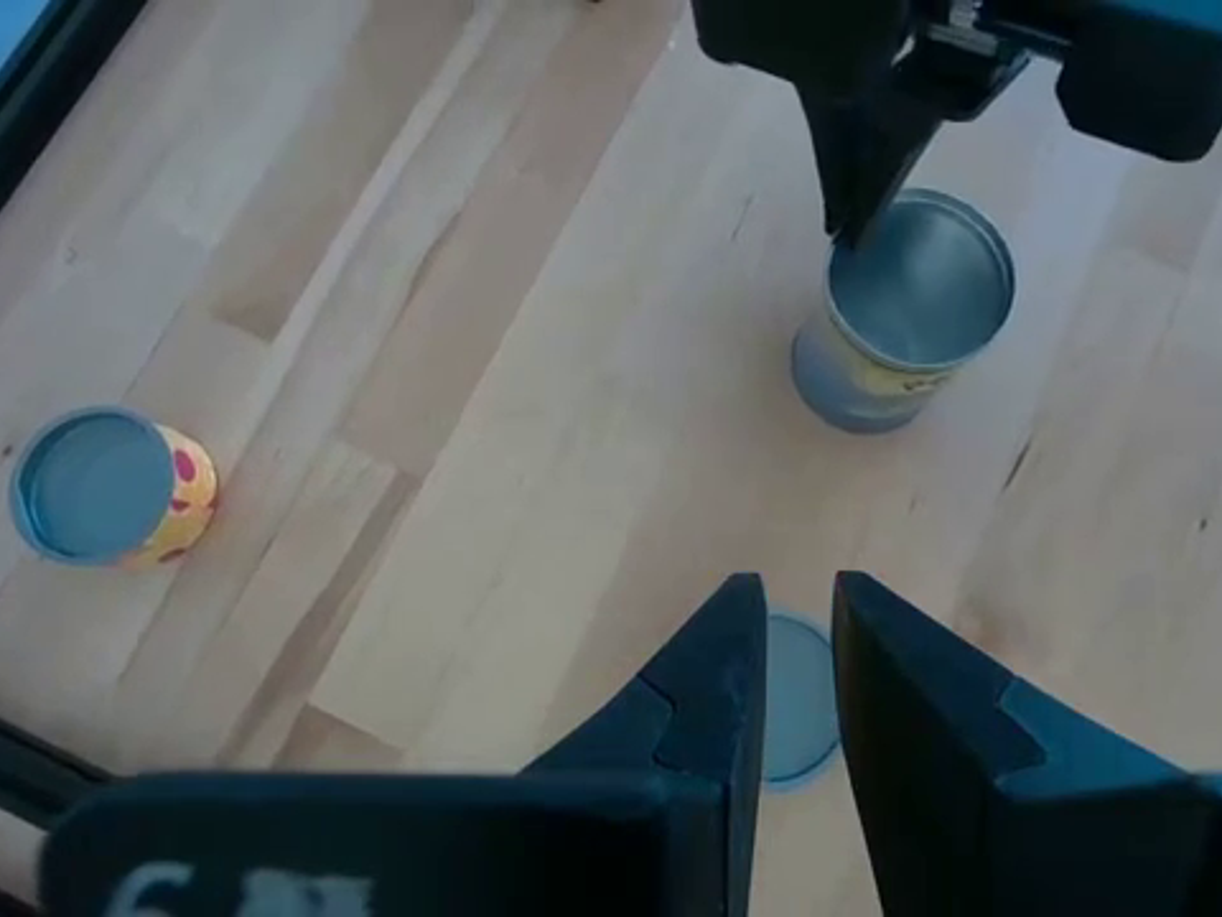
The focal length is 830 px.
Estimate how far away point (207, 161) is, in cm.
39.2
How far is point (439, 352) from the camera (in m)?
0.379
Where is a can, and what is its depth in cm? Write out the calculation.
Position in the image: (115, 472)
Endpoints: (110, 563), (118, 408)
Span in the image = √((118 − 110)² + (563 − 408)²) = 155 px
True span ≈ 6.4 cm
Depth = focal length × true span / span in the image = 830 × 6.4 / 155 = 34.3 cm
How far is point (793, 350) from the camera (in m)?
0.380
